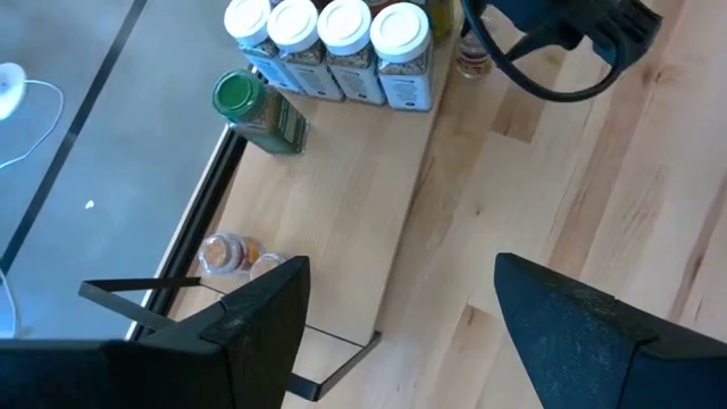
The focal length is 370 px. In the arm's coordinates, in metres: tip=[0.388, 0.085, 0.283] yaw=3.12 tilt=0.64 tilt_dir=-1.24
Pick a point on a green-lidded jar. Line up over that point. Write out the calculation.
Green-lidded jar: at (245, 101)
Spot straight below the gripper: (445, 292)
Error right in the picture ~ -0.142 m
Error up in the picture ~ 0.147 m
Picture right, in the arm's axes = (cos(yaw), sin(yaw)) = (cos(3.12), sin(3.12)) = (-1.000, 0.022)
Picture up, in the arm's axes = (-sin(yaw), cos(yaw)) = (-0.022, -1.000)
Move = error right * picture right + error up * picture up = -0.142 * (-1.000, 0.022) + 0.147 * (-0.022, -1.000) = (0.139, -0.150) m
Target = tip + move = (0.388, 0.085) + (0.139, -0.150) = (0.527, -0.065) m
Length of the move = sqrt(0.139**2 + (-0.150)**2) = 0.205 m
Lined up already (within 0.02 m)? 0.205 >= 0.02, so no
